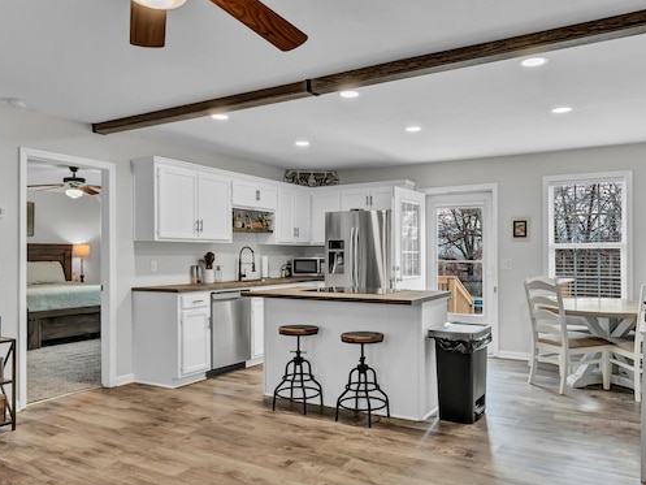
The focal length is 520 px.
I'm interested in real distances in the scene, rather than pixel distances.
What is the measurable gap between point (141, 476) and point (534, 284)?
3.58 metres

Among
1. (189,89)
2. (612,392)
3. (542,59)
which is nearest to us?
(542,59)

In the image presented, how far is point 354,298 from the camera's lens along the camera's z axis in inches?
155

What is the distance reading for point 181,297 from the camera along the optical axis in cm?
491

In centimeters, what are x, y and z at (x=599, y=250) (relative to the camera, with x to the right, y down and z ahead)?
(311, 9, 574)

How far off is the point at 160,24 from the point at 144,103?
207cm

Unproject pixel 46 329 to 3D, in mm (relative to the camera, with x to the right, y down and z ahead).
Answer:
(-3686, 1164, 6993)

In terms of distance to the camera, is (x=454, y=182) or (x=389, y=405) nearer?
(x=389, y=405)

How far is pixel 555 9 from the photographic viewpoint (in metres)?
2.52

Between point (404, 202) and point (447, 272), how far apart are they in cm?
115

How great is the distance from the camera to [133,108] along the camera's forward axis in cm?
430

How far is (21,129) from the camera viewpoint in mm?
4293

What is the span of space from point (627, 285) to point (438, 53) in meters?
3.93

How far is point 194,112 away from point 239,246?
8.41 ft

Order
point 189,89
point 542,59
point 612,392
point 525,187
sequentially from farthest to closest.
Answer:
point 525,187 → point 612,392 → point 189,89 → point 542,59

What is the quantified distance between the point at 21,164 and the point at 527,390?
472 cm

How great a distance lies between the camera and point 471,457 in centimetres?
311

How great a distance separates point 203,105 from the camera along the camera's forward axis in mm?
4088

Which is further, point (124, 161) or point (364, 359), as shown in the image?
point (124, 161)

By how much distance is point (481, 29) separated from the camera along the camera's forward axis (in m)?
2.75

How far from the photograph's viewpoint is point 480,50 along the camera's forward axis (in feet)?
9.61

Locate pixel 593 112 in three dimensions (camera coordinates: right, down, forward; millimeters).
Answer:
(2252, -1081, 4281)

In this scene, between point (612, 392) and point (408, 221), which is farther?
point (408, 221)
